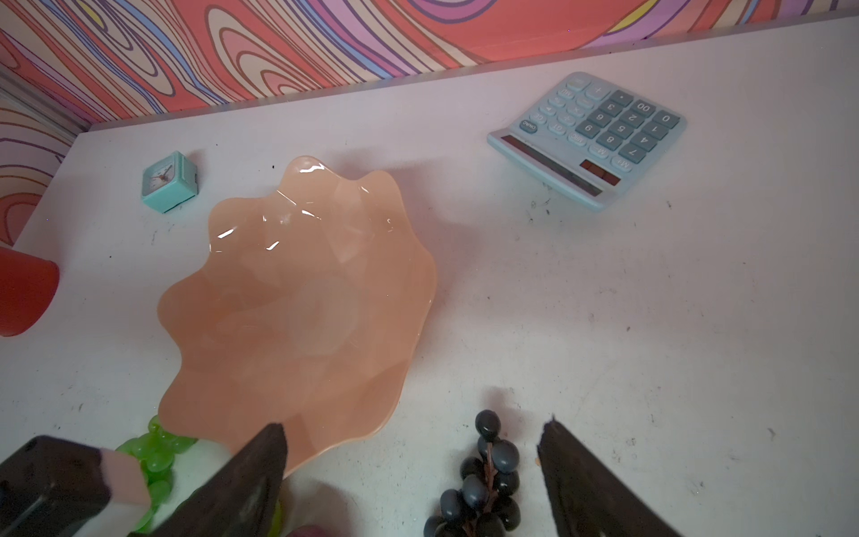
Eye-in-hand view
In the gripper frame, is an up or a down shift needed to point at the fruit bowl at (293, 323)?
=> down
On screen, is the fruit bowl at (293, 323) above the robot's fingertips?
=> yes
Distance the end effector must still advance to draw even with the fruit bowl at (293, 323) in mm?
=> 186 millimetres
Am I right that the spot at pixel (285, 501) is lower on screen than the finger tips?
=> yes
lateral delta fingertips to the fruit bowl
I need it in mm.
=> left: 117 millimetres
